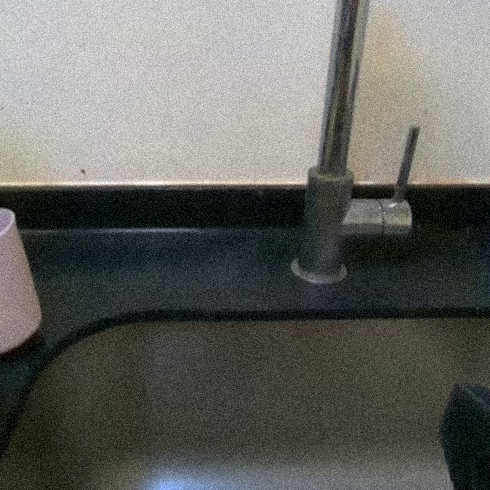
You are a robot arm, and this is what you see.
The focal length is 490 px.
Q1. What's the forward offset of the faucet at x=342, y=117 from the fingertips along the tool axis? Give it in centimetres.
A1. 30.4 cm

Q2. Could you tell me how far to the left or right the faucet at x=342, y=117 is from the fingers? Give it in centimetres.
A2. Right by 9.9 cm

